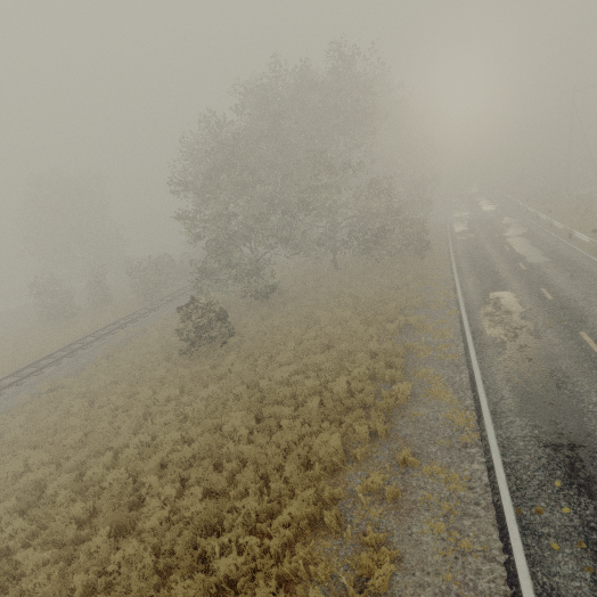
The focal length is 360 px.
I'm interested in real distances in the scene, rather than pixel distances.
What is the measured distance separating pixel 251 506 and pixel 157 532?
240cm

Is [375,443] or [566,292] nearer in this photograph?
[375,443]

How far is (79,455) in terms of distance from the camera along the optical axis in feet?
39.1

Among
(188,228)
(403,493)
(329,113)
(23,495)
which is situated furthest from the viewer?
(329,113)

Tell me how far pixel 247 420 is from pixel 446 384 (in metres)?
6.62

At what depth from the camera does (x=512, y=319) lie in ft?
47.0

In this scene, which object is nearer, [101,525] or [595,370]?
[101,525]

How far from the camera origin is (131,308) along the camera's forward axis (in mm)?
33520

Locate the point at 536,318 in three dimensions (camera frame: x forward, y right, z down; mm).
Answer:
(13876, 9452, 800)

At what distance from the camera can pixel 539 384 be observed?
10.0 meters

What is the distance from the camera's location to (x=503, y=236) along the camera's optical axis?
2859 cm

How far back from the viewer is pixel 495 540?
6436 millimetres

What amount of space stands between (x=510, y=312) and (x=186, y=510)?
45.8 feet

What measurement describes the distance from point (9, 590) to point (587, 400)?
1422cm

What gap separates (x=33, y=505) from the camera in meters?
10.5

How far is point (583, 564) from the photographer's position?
18.2ft

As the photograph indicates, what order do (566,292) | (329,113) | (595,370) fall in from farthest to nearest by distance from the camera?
(329,113) > (566,292) > (595,370)

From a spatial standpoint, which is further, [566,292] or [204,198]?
[204,198]

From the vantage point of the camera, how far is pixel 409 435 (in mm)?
9692

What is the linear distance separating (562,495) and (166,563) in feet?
27.1

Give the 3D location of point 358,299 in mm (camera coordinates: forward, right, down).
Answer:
(21084, 3540, 53)

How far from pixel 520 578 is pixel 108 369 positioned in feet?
62.6

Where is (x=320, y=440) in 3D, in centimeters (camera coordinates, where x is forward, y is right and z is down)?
(1025, 66, 404)
